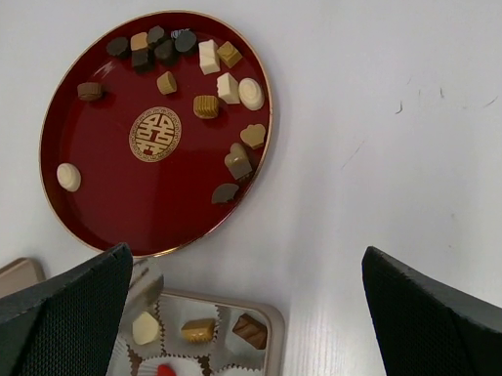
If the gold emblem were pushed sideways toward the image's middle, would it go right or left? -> right
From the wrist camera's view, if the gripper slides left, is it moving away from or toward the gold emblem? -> toward
